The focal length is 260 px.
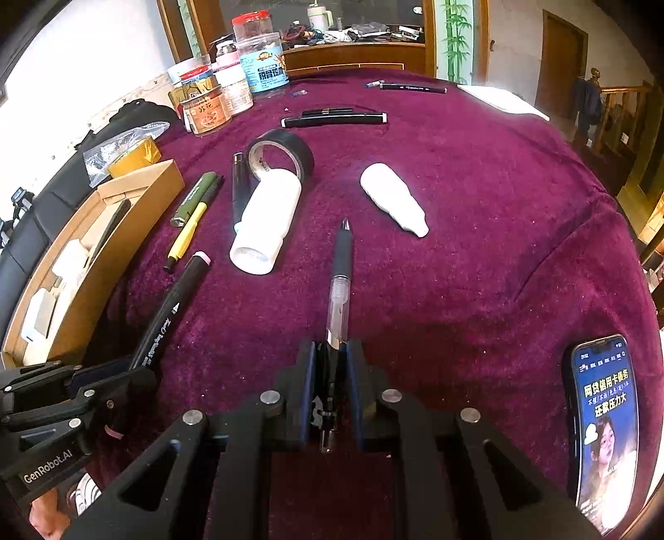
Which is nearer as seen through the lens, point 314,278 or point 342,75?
point 314,278

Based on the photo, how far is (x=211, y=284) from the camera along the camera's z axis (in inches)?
6.47

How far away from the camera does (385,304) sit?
5.50 inches

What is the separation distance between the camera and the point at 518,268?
0.457ft

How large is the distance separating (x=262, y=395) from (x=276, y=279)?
0.09 meters

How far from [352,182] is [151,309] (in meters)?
0.20

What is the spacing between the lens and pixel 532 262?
0.460 ft

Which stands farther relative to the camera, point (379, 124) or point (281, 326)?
point (379, 124)

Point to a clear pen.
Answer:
(339, 287)

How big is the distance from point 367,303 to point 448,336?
0.05 meters

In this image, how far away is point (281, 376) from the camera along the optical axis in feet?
0.29

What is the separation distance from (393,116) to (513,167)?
0.602 ft

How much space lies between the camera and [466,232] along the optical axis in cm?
16.3

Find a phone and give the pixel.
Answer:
(604,424)

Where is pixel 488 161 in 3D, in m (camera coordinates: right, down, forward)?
(0.172, -0.129, 0.218)

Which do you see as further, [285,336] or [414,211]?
[414,211]

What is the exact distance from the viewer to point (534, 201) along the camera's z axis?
176 mm

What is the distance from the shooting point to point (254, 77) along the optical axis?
15.98 inches

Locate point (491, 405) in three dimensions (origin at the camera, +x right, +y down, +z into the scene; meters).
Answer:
(0.080, 0.063, 0.097)
